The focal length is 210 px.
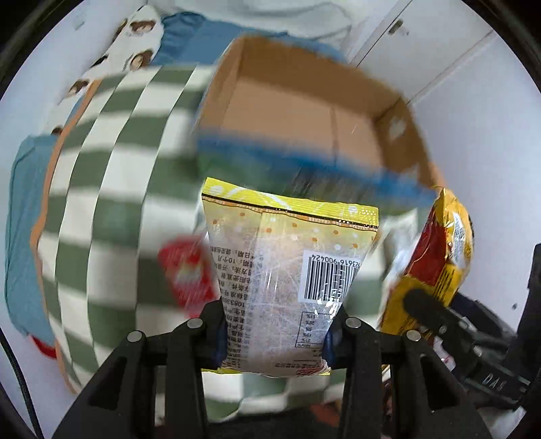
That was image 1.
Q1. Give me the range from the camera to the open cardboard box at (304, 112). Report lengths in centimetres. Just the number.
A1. 33.7

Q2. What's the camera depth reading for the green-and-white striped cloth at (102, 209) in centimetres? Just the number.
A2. 20.8

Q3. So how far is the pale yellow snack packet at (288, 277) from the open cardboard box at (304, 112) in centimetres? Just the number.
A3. 35.2

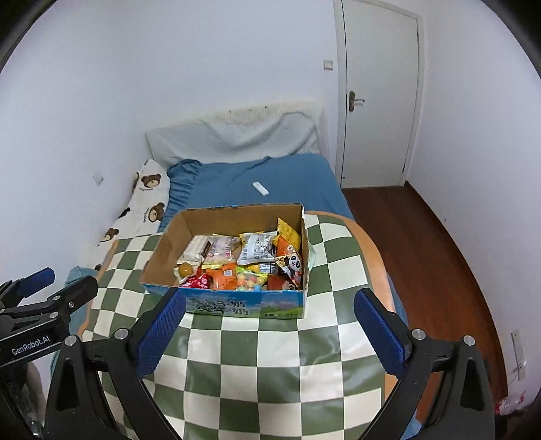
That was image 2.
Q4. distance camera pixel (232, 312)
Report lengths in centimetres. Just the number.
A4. 38.9

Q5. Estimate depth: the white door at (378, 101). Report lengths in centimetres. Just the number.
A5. 138.4

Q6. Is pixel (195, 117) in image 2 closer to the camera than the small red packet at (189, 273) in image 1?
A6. no

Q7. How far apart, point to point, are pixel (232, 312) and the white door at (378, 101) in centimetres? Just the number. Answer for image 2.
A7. 190.3

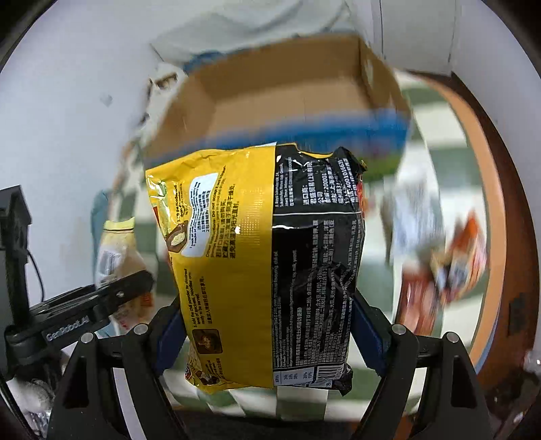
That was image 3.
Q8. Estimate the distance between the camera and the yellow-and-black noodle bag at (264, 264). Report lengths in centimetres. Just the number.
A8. 7.8

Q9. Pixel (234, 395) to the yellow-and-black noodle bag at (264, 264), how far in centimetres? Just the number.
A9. 22.3

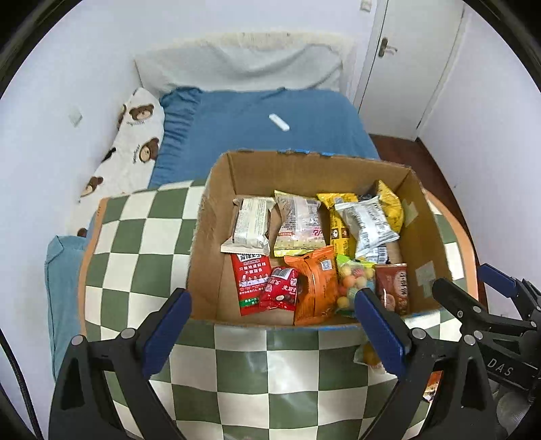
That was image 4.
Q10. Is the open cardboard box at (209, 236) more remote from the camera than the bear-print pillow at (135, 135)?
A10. no

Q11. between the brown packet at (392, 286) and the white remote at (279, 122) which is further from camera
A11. white remote

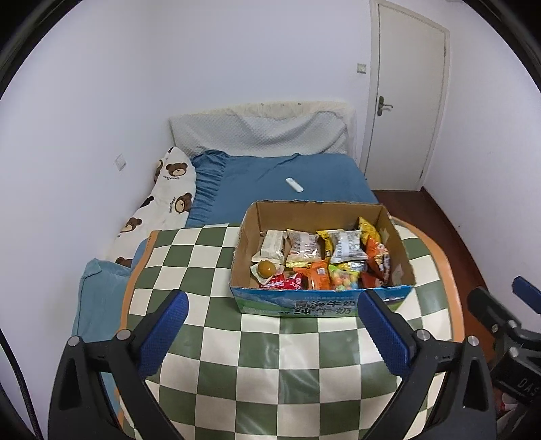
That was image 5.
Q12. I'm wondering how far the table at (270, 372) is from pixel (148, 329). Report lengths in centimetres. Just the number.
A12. 34.0

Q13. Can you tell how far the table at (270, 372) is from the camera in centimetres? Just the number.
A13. 31.7

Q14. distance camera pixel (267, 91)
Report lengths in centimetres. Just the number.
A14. 135.9

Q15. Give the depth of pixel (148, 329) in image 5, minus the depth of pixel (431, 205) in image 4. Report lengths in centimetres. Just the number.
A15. -29.8

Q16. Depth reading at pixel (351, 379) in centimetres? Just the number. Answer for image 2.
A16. 28.0

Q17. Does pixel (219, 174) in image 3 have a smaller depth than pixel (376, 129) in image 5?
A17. yes

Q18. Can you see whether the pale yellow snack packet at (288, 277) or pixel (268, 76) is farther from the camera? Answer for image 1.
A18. pixel (268, 76)

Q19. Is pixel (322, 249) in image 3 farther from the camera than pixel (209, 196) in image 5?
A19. no

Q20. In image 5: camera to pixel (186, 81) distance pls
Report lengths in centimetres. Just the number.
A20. 123.6

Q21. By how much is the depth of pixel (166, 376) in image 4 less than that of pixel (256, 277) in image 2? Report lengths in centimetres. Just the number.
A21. 20.6

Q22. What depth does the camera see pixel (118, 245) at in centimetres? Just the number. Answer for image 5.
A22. 85.1

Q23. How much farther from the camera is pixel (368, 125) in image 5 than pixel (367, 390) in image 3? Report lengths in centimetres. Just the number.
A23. 136.8

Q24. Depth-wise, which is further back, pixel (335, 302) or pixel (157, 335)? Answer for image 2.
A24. pixel (335, 302)

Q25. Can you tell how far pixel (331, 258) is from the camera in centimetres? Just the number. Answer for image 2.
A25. 46.0

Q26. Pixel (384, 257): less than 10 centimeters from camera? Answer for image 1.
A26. no

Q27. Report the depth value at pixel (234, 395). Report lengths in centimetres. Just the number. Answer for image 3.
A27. 19.1

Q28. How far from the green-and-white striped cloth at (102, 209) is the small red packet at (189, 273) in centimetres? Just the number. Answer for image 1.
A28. 15.2

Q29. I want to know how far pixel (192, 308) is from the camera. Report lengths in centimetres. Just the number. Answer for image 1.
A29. 23.0

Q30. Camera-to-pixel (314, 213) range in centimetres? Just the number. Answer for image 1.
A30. 7.9

